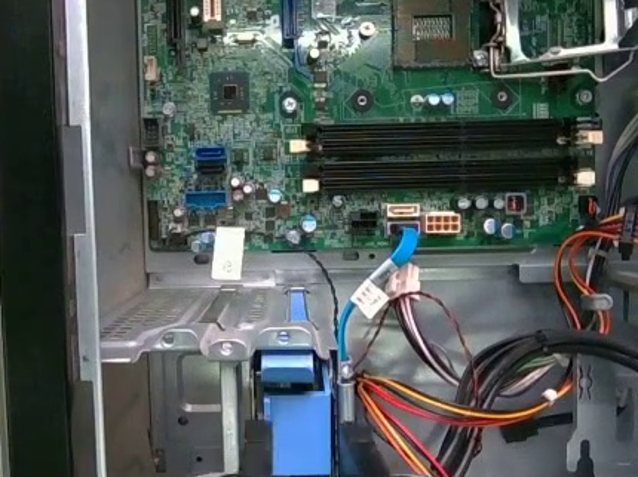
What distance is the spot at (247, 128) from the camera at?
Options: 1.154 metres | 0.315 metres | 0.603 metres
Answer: 0.315 metres
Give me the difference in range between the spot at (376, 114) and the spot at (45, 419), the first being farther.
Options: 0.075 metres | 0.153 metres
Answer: 0.153 metres
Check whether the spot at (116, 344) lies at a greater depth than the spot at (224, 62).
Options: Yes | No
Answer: No
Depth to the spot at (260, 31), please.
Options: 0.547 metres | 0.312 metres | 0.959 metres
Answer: 0.312 metres
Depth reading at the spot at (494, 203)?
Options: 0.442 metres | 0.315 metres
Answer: 0.315 metres
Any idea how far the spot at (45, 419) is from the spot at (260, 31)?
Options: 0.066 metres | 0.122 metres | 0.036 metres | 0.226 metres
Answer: 0.226 metres
